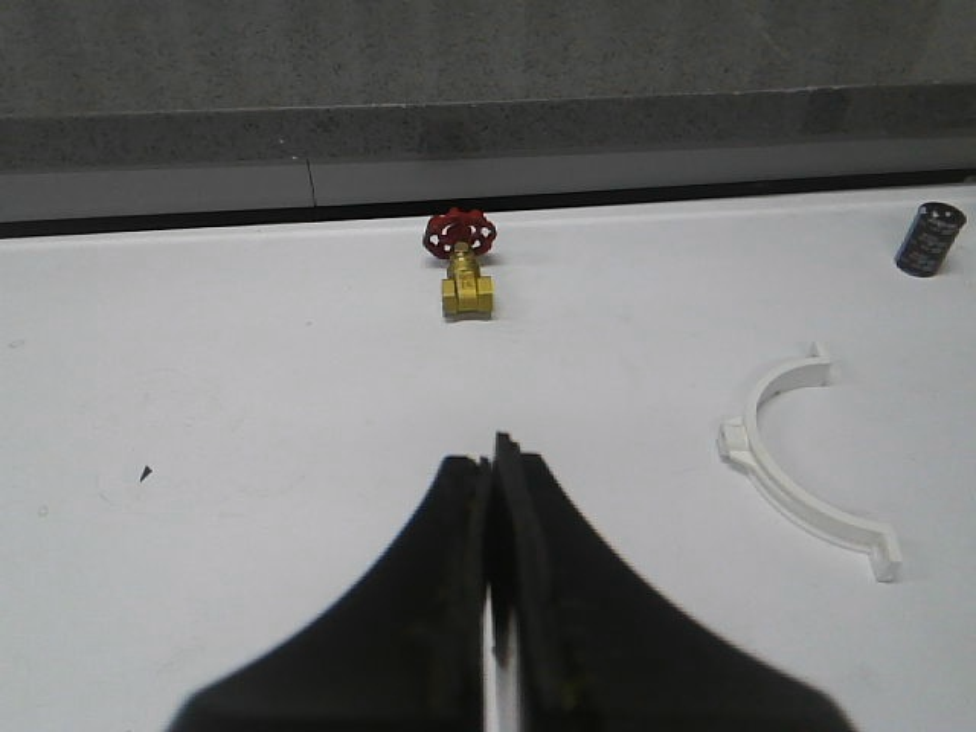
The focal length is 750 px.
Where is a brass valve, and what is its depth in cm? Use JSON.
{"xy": [459, 235], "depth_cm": 52.8}
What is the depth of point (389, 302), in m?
0.517
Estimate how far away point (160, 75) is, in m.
0.547
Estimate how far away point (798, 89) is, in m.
0.542
